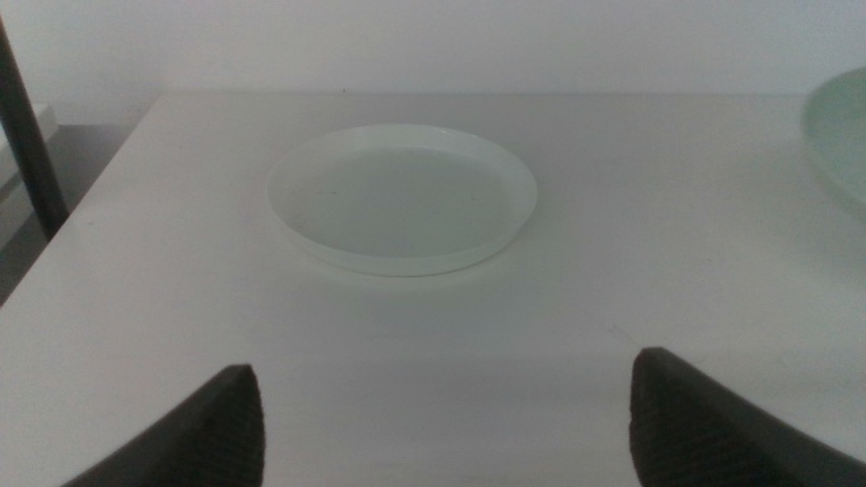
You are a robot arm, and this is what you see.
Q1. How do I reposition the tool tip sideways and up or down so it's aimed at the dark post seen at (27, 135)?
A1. In the plane perpendicular to the gripper's axis, the tool must move to align with the dark post seen at (27, 135) by 249 millimetres to the left and 0 millimetres up.

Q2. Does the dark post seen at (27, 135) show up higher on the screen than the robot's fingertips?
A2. Yes.

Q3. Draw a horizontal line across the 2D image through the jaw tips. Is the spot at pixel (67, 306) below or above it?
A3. The spot at pixel (67, 306) appears above the jaw tips in the 2D image.

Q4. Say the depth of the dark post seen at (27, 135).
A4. In camera coordinates, the dark post seen at (27, 135) has a depth of 373 millimetres.

